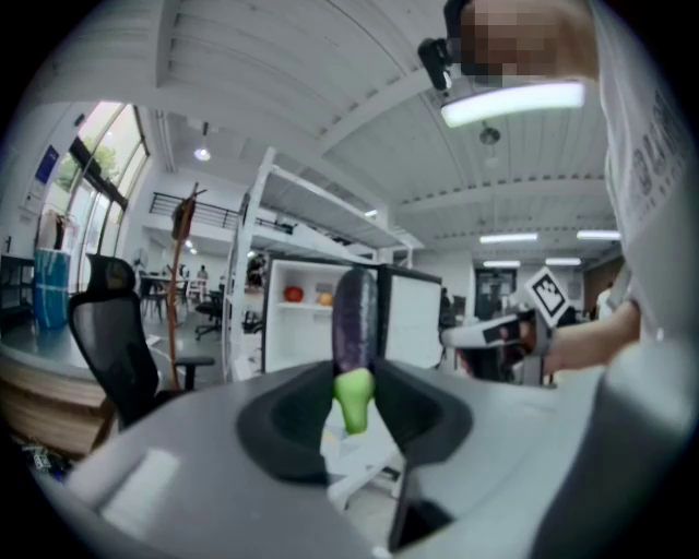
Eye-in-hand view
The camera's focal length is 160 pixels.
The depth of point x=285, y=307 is 0.73 m.
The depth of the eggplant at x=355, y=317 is 0.13 m.
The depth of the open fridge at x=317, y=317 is 0.76 m.
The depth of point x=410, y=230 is 3.58 m.
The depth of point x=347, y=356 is 0.11 m.
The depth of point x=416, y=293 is 0.65 m.
